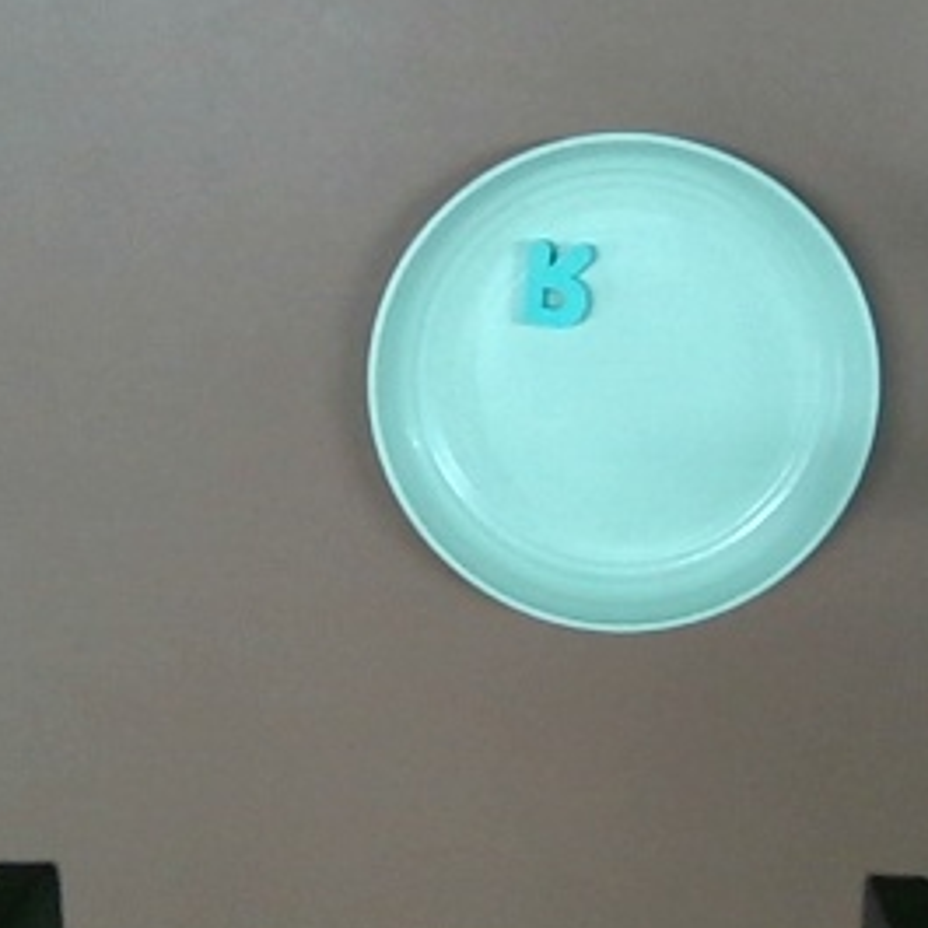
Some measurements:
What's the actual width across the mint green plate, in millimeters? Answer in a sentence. Width-wise, the mint green plate comes in at 201 mm.
